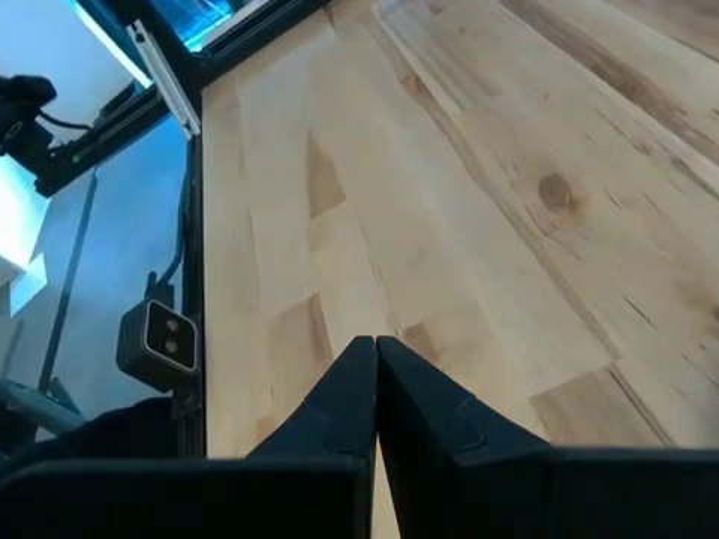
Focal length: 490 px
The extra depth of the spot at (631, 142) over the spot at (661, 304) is 5.6 cm.
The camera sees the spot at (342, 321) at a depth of 29.8 cm.
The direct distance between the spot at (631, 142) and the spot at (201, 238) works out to 33.7 cm.
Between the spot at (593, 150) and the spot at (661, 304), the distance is 10.5 cm.
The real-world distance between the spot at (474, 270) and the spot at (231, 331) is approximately 17.2 cm.
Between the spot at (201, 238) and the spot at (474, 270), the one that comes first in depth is the spot at (474, 270).
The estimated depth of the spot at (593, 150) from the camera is 28.6 cm.
